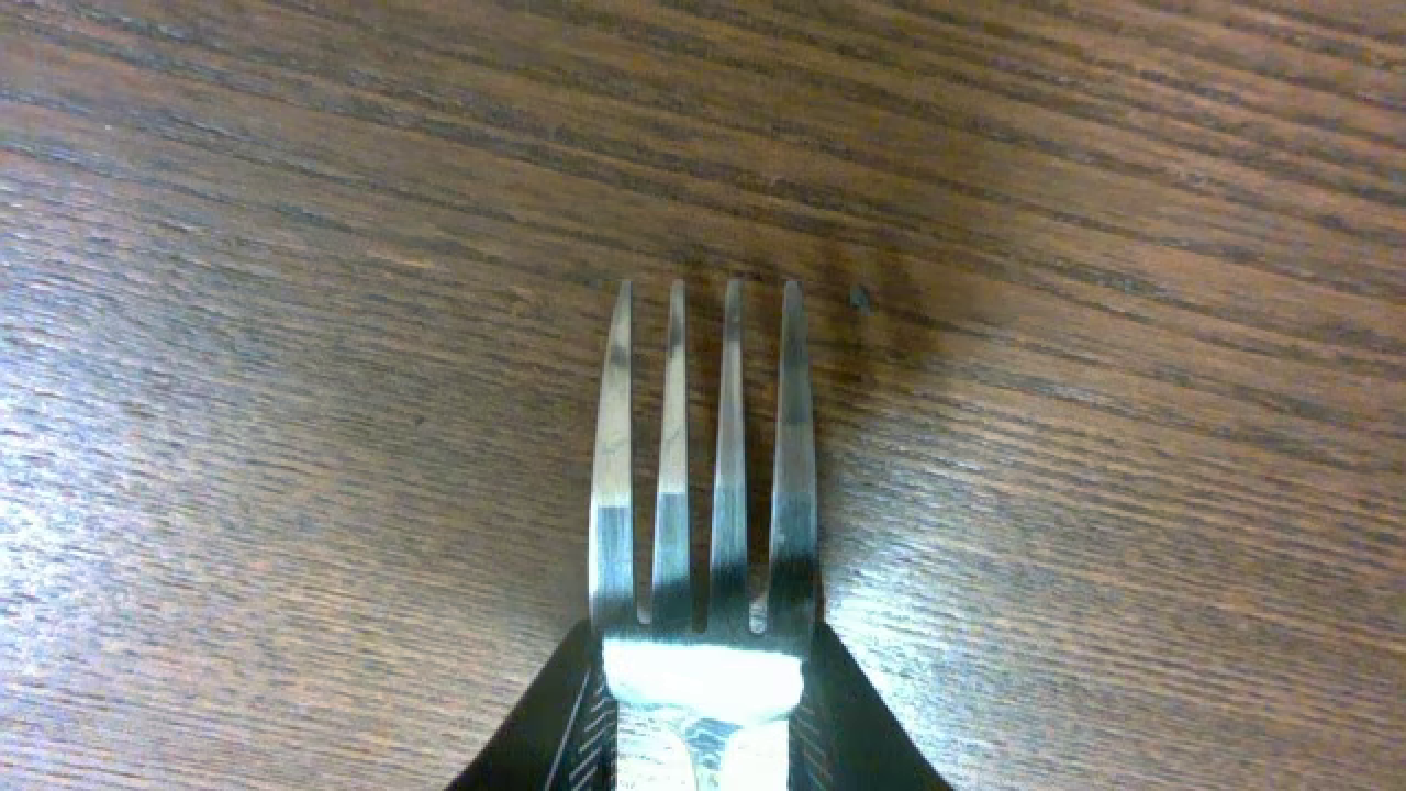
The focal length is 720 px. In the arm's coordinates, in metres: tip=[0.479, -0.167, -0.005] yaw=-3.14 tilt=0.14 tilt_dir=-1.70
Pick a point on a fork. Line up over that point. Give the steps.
Fork: pixel (710, 684)
Going straight down, the gripper lands at: (695, 654)
Offset right in the picture ≈ 0.002 m
Offset up in the picture ≈ 0.000 m
Picture right, in the arm's axes = (cos(yaw), sin(yaw)) = (cos(-3.14), sin(-3.14)) = (-1.000, -0.002)
Picture up, in the arm's axes = (-sin(yaw), cos(yaw)) = (0.002, -1.000)
Move = offset right × picture right + offset up × picture up = 0.002 × (-1.000, -0.002) + 0.000 × (0.002, -1.000) = (-0.002, 0.000) m
New position = tip + move = (0.479, -0.167) + (-0.002, 0.000) = (0.477, -0.167) m
Length of the move = √((-0.002)² + 0.000²) = 0.002 m
Lined up before the move (within 0.02 m)? 0.002 < 0.02, so yes
